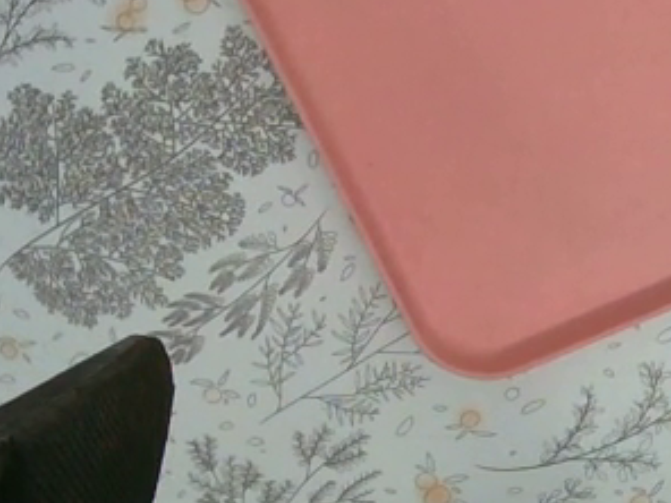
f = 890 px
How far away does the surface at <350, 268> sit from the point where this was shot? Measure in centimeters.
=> Approx. 38.5cm
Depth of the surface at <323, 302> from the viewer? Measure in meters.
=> Approx. 0.391m
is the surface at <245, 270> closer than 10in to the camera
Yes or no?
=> No
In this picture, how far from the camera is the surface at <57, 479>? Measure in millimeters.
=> Approx. 108mm
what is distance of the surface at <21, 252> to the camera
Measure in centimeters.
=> Approx. 40.2cm
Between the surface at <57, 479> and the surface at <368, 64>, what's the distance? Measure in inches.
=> Approx. 10.7in
